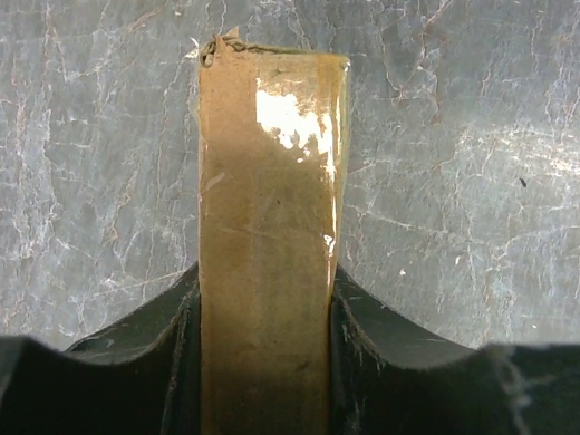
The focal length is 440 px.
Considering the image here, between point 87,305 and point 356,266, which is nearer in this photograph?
point 356,266

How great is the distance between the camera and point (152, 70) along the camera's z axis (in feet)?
0.819

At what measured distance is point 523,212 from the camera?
204 millimetres

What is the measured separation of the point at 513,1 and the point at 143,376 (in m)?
0.225

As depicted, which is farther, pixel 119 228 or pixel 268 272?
pixel 119 228

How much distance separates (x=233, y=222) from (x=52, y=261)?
22.2cm

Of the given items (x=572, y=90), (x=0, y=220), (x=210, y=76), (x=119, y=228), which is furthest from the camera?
(x=0, y=220)

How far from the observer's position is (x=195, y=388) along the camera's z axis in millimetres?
99

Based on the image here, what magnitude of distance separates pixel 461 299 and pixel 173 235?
15.5cm

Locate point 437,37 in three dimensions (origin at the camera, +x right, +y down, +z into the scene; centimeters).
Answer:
(7.1, -8.7, 21.1)

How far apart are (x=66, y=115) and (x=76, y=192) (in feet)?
0.161

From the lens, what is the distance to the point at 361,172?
0.221 meters

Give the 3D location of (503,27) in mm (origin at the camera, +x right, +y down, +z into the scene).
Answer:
(99, -89, 204)

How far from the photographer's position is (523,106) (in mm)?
203

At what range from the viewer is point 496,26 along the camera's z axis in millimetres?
204

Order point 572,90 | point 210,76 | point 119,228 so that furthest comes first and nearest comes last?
point 119,228, point 572,90, point 210,76

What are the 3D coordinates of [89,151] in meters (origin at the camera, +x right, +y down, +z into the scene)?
(-0.123, -0.041, 0.262)

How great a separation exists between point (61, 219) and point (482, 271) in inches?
9.53

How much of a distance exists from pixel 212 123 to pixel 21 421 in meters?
0.071

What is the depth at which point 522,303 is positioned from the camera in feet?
0.672

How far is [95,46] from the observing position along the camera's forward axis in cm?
25.9

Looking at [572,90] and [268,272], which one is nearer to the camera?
[268,272]

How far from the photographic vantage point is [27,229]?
27.5 cm
